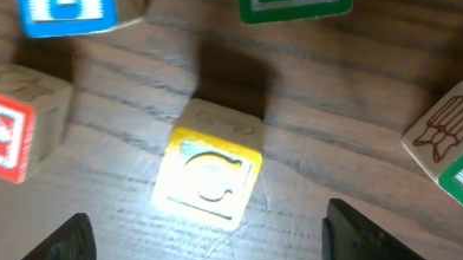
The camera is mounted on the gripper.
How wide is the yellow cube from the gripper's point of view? 2.9 centimetres
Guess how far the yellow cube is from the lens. 11.9 centimetres
